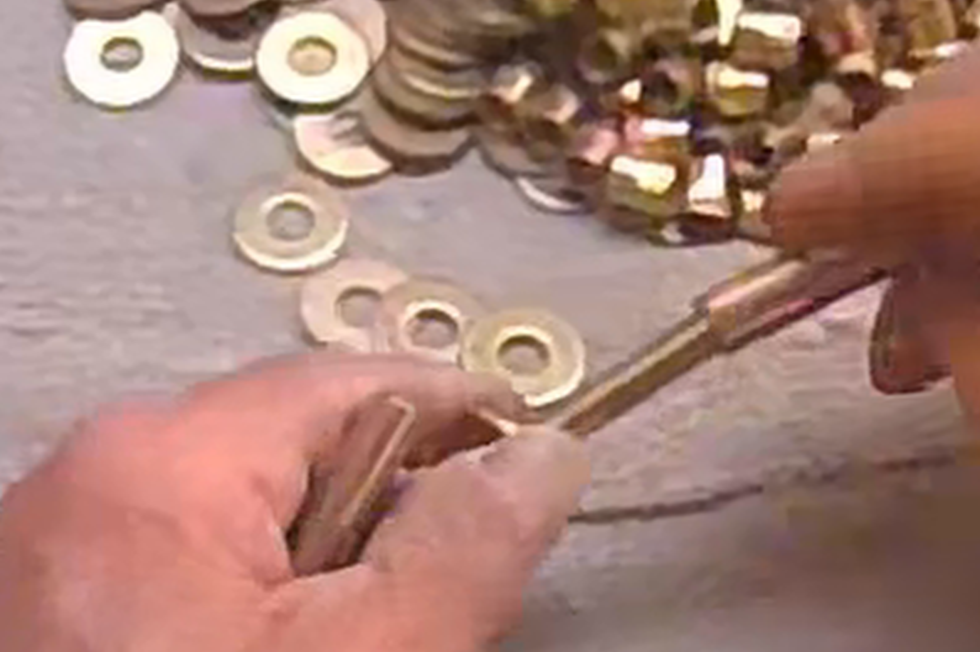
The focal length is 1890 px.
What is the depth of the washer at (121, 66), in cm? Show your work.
Edge pixels: (61, 58), (181, 58)
Actual span ≈ 2.3 cm
Apparent span = 181 − 61 = 120 px
Distance = focal length × actual span ÷ apparent span = 1890 × 2.3 ÷ 120 = 36.2 cm
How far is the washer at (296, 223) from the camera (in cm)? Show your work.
Edge pixels: (230, 229), (349, 229)
Actual span ≈ 2.1 cm
Apparent span = 349 − 230 = 119 px
Distance = focal length × actual span ÷ apparent span = 1890 × 2.1 ÷ 119 = 33.4 cm
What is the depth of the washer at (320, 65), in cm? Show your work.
Edge pixels: (253, 59), (372, 59)
Actual span ≈ 2.2 cm
Apparent span = 372 − 253 = 119 px
Distance = focal length × actual span ÷ apparent span = 1890 × 2.2 ÷ 119 = 34.9 cm
